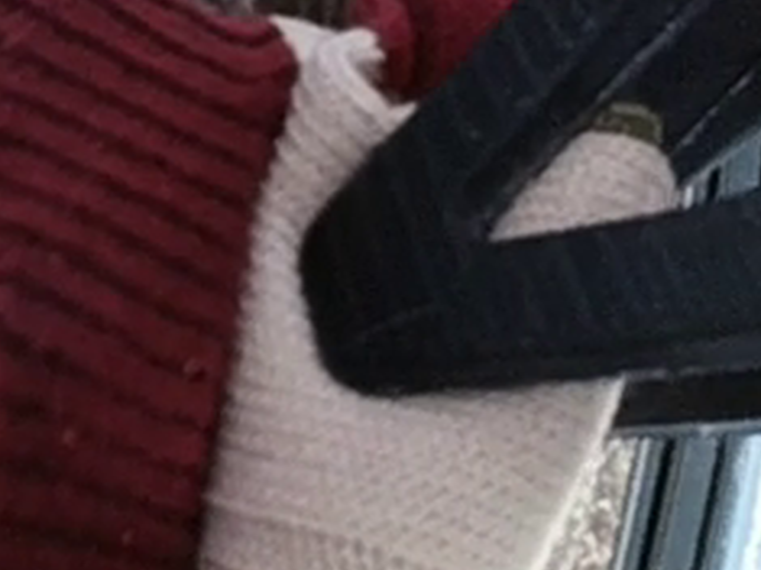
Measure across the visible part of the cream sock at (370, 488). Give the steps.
Actual size ≈ 2.8 cm
Opposite edges: (216, 462), (561, 520)
Size in the image = √((561 − 216)² + (520 − 462)²) = 350 px
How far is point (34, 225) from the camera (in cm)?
7.4
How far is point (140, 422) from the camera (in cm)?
7.9
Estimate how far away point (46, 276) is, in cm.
7.4
